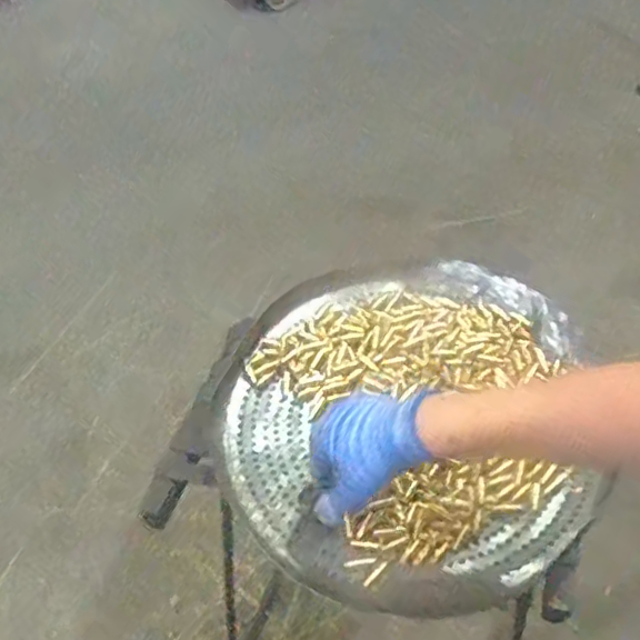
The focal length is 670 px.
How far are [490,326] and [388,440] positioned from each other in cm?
28.0

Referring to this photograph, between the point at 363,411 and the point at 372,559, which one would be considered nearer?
the point at 363,411

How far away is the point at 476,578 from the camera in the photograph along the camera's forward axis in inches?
22.40

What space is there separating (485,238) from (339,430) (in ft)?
1.030

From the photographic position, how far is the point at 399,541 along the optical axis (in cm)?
59.1

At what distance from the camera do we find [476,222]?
71.8 cm

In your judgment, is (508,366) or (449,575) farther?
(508,366)

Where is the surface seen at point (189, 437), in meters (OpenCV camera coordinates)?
(-0.133, 0.119, 0.684)

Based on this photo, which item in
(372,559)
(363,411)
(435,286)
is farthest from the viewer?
(435,286)

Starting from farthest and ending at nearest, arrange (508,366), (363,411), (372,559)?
(508,366) > (372,559) > (363,411)

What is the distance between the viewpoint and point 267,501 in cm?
62.9

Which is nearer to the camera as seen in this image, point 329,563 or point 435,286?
point 329,563

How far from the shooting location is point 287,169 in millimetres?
751

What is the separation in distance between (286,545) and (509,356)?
0.294 m

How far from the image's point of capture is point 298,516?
0.618 meters

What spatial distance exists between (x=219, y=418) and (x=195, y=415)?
26mm

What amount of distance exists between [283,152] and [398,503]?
0.388 m

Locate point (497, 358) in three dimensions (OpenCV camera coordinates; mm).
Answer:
(181, 39, 689)

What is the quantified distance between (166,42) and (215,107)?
0.080 metres

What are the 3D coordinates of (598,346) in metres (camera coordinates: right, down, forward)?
(0.296, 0.028, 0.716)

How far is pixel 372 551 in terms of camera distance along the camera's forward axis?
588mm

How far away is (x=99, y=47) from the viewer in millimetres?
681

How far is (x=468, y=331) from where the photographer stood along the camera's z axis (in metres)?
0.720
